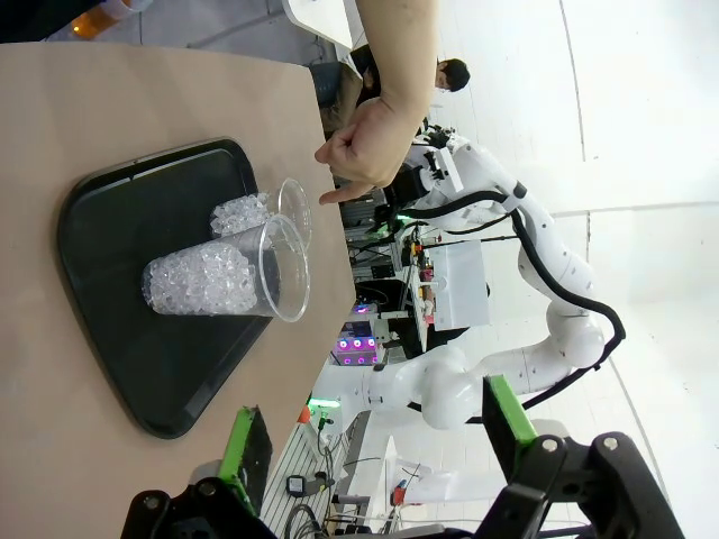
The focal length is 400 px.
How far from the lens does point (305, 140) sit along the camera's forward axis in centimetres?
78.7

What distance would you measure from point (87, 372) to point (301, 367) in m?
0.449

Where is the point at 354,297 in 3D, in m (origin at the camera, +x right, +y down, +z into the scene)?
(-0.036, 0.014, 1.058)

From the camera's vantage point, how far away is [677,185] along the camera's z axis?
3460mm

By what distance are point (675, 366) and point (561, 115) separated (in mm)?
2810

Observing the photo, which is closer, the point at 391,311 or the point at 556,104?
the point at 391,311

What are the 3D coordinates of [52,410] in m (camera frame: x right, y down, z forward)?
(-0.251, 0.094, 0.242)

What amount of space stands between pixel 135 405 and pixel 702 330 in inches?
203.75

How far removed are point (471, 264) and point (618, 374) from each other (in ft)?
7.074

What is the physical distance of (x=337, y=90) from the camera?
2.471m

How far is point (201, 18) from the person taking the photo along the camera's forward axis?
166.0 cm

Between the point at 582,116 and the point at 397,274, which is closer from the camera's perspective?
the point at 397,274

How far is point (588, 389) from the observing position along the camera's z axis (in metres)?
3.431

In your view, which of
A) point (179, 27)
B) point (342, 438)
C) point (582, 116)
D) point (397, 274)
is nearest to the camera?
point (342, 438)

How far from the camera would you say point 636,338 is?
3806mm

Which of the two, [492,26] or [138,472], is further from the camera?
[492,26]

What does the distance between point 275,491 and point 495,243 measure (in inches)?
149.70

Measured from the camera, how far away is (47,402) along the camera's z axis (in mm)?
239

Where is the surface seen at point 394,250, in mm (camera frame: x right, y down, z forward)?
(173, -266, 2614)

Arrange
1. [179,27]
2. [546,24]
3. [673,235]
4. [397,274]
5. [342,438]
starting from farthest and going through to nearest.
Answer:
[673,235]
[546,24]
[397,274]
[179,27]
[342,438]

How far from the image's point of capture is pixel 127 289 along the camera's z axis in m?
0.336

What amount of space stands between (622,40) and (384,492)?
4360 mm

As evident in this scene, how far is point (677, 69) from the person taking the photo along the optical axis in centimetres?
283.3
